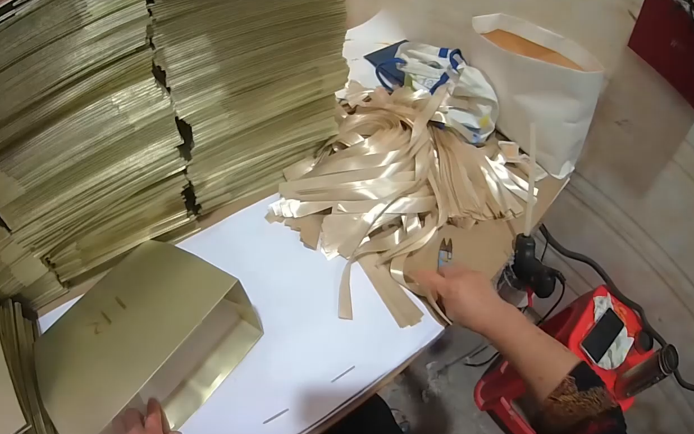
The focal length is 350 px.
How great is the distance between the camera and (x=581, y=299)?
84.8 cm

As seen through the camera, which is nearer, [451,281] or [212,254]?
[451,281]

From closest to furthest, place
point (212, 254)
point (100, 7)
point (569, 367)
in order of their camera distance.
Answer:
point (100, 7) < point (569, 367) < point (212, 254)

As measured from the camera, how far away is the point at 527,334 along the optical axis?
37.2 cm

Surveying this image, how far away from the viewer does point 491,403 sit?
3.236 ft

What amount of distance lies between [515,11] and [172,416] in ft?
3.78

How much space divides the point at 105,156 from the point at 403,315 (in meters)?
0.48

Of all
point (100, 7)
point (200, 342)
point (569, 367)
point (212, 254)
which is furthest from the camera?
point (212, 254)

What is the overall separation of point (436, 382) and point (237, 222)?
89.5cm

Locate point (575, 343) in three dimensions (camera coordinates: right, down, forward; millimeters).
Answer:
(589, 309, 686)

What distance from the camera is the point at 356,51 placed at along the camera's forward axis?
113.9 cm

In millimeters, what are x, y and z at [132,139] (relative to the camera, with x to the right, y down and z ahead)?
(-276, -103, 378)

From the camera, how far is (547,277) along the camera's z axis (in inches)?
17.75

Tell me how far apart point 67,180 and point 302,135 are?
0.43 m

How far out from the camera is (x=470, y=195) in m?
0.66

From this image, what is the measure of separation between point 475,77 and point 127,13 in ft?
2.31

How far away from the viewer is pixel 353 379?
44.1 centimetres

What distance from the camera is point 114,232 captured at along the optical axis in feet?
1.64

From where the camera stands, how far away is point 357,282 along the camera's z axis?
0.55 meters

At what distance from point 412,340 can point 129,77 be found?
21.10 inches

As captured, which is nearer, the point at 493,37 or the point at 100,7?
the point at 100,7

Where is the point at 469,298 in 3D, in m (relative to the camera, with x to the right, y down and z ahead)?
(0.165, 0.106, 0.431)
